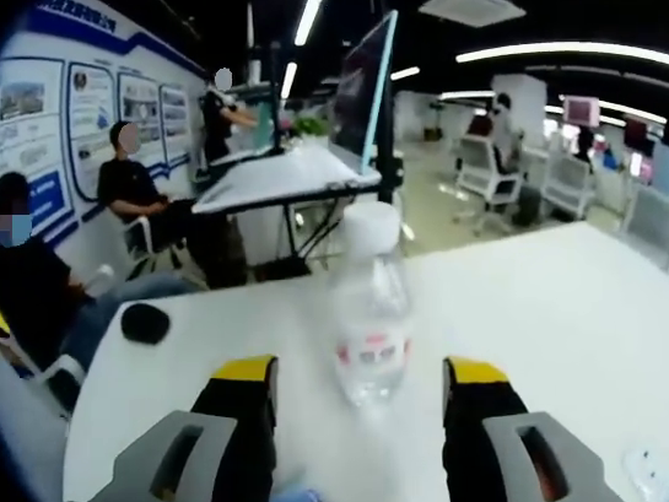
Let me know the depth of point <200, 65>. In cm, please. 337.1 centimetres
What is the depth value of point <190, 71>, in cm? 305.4 centimetres
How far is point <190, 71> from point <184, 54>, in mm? 372 millimetres
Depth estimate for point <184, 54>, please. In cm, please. 270.7 centimetres
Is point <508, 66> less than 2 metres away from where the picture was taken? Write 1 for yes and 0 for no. 0
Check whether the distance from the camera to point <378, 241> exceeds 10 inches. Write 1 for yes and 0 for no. 0
